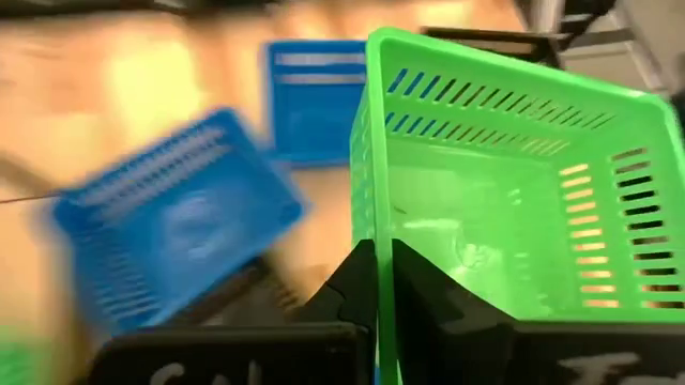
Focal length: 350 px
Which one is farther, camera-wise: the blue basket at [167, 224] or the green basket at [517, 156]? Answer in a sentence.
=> In this photo, of the blue basket at [167, 224] and the green basket at [517, 156], the more distant one is the blue basket.
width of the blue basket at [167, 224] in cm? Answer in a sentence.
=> From the image, the width of the blue basket at [167, 224] is estimated at 11.2 cm.
